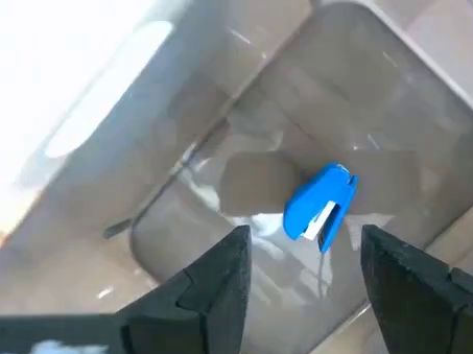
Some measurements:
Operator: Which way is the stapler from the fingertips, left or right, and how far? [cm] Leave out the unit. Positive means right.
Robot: 0.6
